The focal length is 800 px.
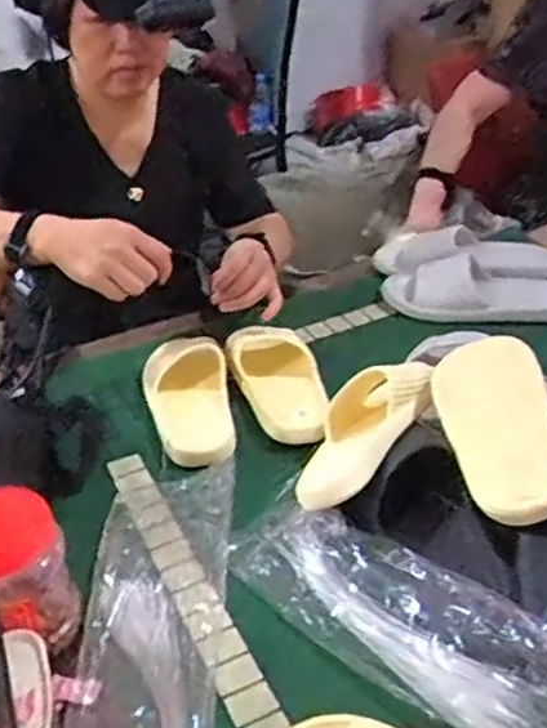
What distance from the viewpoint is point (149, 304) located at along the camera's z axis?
117.9 cm

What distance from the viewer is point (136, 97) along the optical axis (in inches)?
45.95

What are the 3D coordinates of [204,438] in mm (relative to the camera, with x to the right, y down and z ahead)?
(-77, 84, 901)

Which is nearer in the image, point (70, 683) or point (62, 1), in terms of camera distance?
point (70, 683)

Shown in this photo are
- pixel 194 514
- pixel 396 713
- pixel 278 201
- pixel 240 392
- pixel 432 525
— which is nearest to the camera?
pixel 396 713

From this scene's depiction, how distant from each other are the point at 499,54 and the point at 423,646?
4.869ft

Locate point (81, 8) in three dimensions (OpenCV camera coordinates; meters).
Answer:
(-0.254, -0.471, 1.055)

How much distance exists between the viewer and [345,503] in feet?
2.516

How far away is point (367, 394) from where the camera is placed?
0.877 meters

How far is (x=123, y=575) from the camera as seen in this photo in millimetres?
740

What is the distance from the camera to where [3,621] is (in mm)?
660

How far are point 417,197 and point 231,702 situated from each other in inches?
46.91

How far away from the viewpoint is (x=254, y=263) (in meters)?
1.031

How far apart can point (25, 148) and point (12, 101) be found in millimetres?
71

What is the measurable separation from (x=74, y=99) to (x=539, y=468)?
2.826 ft

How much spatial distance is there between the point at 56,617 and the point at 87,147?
760mm

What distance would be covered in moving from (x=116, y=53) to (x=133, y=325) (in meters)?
0.383

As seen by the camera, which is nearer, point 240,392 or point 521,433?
point 521,433

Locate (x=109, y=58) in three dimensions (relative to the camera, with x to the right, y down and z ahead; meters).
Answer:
(-0.229, -0.425, 1.108)

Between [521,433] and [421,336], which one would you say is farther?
[421,336]

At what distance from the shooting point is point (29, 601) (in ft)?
2.236

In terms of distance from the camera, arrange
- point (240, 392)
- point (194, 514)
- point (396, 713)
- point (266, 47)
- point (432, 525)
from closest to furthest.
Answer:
point (396, 713) → point (432, 525) → point (194, 514) → point (240, 392) → point (266, 47)

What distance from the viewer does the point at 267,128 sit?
8.847ft
